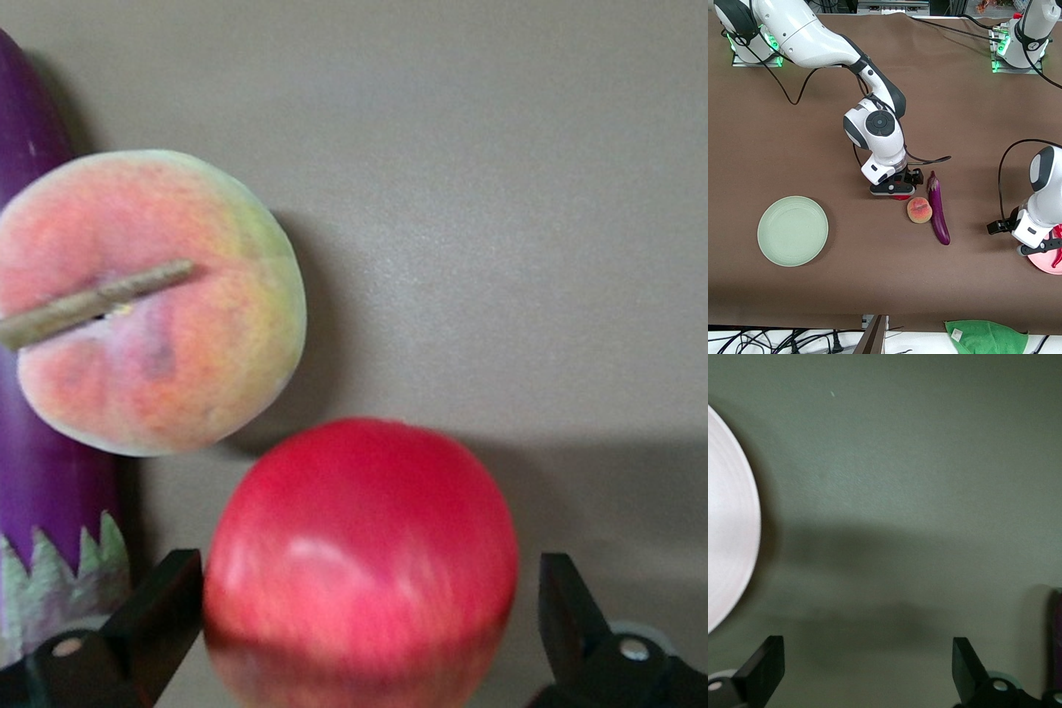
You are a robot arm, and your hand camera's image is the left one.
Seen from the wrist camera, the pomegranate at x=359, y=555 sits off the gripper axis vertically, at 2.3 centimeters up.
